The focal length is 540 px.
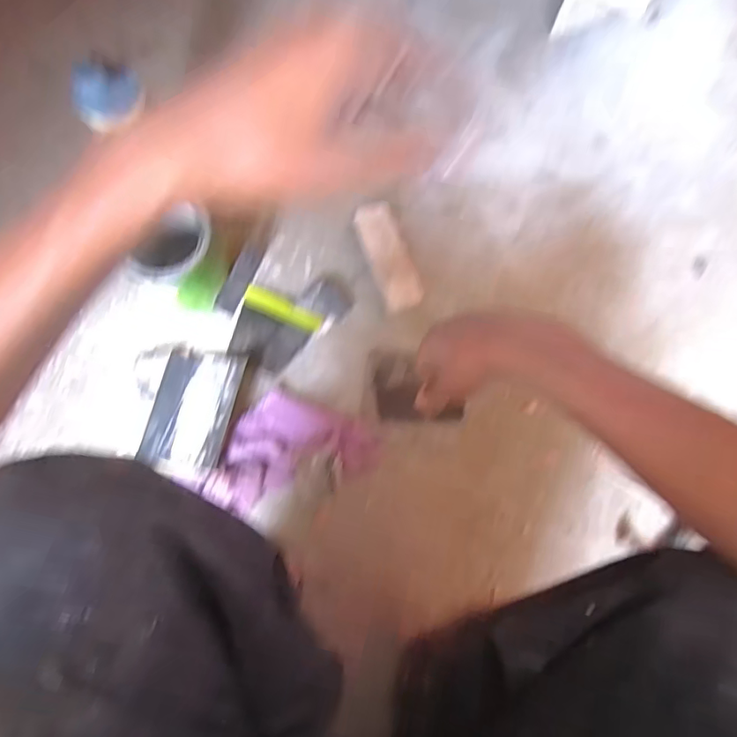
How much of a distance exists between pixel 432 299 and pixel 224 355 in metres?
0.277

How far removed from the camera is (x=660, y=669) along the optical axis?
0.794 ft

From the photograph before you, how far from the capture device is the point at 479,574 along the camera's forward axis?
631 millimetres

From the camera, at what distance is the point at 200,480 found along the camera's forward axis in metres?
0.634

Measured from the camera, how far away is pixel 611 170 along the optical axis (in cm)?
73.2

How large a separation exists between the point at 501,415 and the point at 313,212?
36.4 centimetres

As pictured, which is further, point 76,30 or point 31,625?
point 76,30

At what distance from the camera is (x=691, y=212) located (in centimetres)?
71.1

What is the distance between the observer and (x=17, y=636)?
197 millimetres

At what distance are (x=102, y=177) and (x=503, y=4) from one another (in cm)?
78.6

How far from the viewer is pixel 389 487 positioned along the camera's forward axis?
0.655 meters

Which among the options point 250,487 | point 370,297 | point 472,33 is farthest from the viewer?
point 472,33

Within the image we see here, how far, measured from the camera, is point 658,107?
0.752 metres

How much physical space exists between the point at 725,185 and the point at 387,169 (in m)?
0.457

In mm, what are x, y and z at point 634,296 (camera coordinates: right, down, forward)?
(347, -93, 696)

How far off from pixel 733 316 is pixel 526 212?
29.6cm

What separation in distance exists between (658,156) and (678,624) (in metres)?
0.686

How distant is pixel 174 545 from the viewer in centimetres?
23.7

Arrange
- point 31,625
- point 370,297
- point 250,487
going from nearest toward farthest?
point 31,625
point 250,487
point 370,297

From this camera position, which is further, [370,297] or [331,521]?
[370,297]

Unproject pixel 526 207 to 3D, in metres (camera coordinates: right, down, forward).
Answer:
(0.214, -0.217, 0.725)

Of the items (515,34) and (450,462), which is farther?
(515,34)

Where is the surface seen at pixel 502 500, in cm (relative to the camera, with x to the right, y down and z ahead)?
(16.3, 15.9, 64.8)
